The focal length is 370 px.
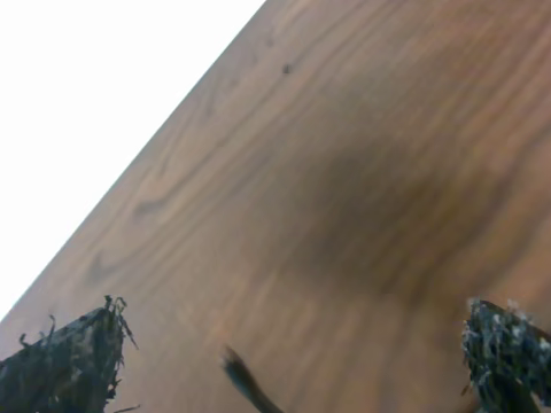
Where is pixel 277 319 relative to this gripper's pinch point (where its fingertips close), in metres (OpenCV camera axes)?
(-0.001, 0.037, 0.140)

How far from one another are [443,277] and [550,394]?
0.14 metres

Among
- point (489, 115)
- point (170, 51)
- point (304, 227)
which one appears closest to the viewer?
point (489, 115)

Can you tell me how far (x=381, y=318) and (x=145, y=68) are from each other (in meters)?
0.31

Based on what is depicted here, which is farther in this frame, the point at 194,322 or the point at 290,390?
the point at 194,322

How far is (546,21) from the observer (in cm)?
21.5

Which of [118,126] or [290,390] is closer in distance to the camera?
[290,390]

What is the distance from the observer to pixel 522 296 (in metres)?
0.17

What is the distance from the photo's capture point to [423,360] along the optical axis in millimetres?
183

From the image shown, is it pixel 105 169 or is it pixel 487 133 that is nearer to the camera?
pixel 487 133

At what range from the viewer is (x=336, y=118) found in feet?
0.89

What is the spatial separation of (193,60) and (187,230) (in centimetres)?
18.4

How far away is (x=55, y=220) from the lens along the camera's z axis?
39.7cm

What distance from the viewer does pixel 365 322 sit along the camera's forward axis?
0.673 ft

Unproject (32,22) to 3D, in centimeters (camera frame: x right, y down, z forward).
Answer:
(-19.4, -14.7, 29.9)

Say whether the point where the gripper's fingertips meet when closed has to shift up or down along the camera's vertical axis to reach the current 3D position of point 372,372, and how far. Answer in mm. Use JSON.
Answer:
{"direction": "down", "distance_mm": 52}

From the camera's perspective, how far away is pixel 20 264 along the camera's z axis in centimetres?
40.1

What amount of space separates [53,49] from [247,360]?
297mm

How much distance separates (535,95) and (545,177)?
5.1 centimetres

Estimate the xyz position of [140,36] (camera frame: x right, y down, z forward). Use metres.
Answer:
(-0.125, -0.158, 0.345)

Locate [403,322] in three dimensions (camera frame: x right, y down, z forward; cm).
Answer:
(6.7, 6.1, 19.4)

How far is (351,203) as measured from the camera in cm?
23.8

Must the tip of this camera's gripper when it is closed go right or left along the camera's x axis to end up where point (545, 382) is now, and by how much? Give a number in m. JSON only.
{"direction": "right", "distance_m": 0.046}

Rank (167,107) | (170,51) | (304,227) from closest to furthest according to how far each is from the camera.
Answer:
(304,227) < (170,51) < (167,107)

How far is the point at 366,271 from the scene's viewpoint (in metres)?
0.22

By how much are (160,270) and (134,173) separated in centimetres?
12.7

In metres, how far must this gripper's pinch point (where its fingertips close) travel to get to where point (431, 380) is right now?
0.12
